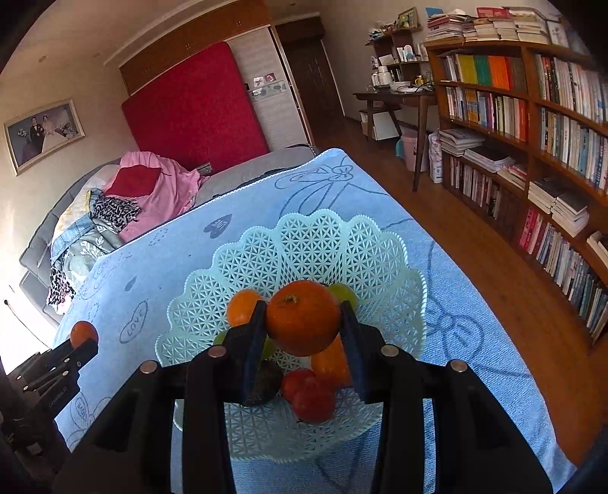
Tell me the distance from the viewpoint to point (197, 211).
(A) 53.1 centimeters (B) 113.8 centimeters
A
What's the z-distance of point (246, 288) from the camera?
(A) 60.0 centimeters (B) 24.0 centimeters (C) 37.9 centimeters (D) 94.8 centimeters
B
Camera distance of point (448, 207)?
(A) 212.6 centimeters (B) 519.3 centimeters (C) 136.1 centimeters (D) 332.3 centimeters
C
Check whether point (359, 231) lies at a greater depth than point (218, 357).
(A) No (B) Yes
B
